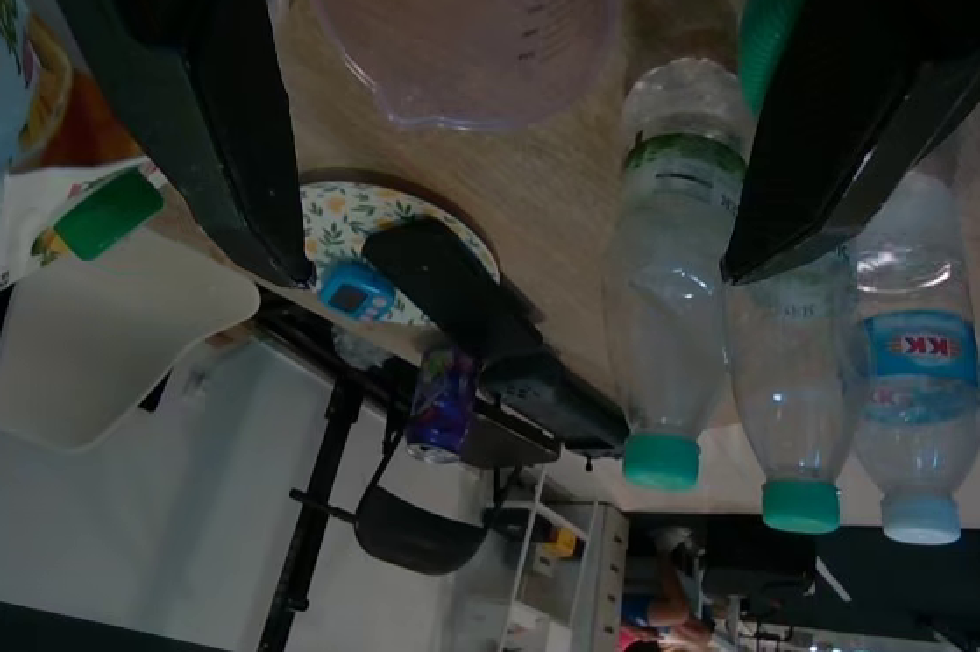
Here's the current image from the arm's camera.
Operator: Across, is the green cap at (661,463) bigger than 39 mm? Reply YES or NO.
Robot: NO
Operator: How far is the green cap at (661,463) from me, looking through this camera (mm)?
Robot: Around 275 mm
Operator: What distance is the bottle at (686,118) from the camera at (mm)?
Robot: Around 327 mm
